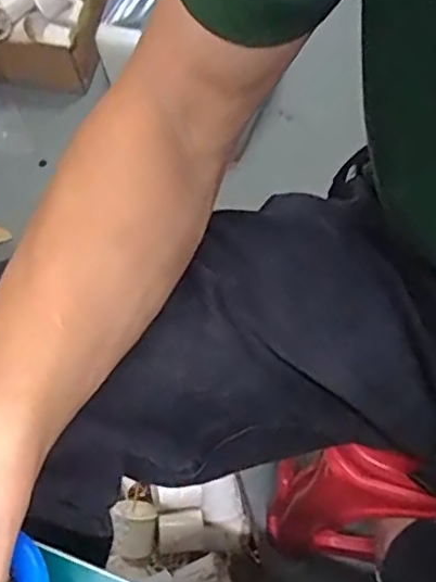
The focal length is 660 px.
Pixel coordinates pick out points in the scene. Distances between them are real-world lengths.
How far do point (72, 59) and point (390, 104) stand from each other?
101.4cm

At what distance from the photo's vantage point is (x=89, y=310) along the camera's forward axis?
271 mm

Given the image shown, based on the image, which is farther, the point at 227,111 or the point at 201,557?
the point at 201,557

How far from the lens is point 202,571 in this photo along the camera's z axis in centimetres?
70.8

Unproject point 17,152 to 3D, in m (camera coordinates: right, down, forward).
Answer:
(-0.372, -0.246, 1.272)

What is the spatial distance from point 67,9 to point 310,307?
994mm

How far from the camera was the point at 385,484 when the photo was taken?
0.589 metres

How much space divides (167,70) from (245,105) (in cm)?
4.3

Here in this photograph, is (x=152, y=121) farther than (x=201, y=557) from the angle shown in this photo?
No

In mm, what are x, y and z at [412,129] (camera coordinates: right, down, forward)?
(94, -75, 343)

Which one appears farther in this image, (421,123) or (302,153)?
(302,153)

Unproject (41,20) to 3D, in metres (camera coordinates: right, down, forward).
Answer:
(-0.305, -0.451, 1.220)

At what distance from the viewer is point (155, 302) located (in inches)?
12.34

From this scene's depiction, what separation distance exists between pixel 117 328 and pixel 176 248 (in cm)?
5.6

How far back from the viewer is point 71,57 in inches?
48.62

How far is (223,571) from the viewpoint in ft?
2.339

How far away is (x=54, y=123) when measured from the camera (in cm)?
129.3

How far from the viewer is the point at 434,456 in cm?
47.3

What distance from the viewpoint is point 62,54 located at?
123.5cm

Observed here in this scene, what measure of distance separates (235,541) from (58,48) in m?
0.905

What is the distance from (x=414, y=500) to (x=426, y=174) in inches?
13.10
